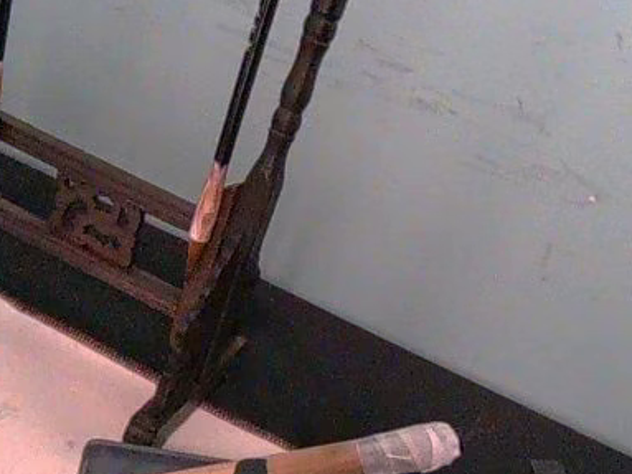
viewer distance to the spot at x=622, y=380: 42.6 centimeters
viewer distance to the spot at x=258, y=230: 29.6 centimeters
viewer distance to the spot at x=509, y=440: 40.7 centimeters
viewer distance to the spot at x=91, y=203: 32.8 centimeters
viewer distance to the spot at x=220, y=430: 33.6 centimeters
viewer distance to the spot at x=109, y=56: 48.9 centimeters
